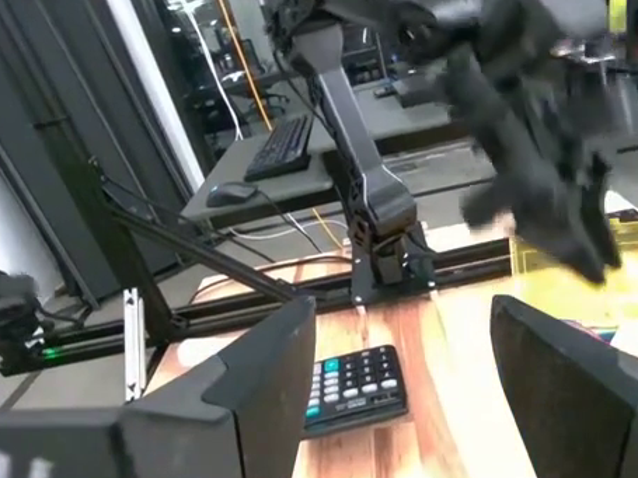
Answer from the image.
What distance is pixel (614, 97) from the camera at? about 0.313 m
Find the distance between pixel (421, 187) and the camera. about 3.081 m
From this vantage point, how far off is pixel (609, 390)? about 0.059 m
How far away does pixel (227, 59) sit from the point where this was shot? about 3.504 m
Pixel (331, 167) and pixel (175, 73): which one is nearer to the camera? pixel (331, 167)
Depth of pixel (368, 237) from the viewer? about 0.628 m
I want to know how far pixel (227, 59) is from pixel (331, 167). about 2.871 m
